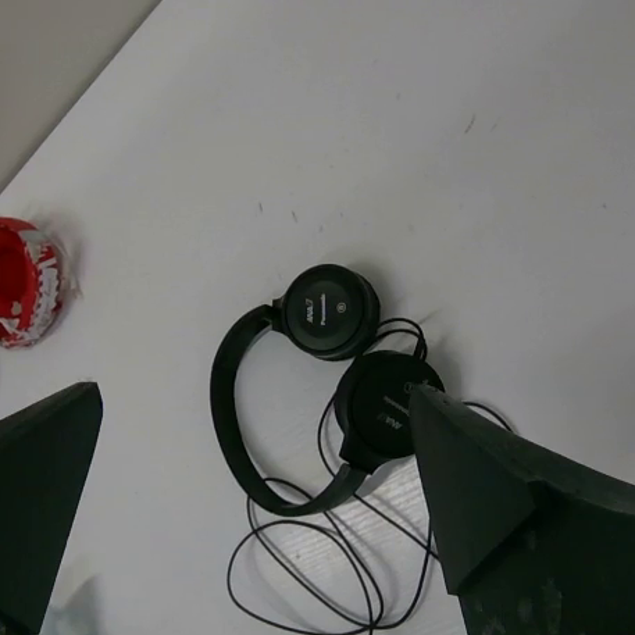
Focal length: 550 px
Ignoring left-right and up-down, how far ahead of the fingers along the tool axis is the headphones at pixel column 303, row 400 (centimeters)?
approx. 14.7 cm

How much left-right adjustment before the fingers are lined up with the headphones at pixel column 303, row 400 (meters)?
0.028 m right

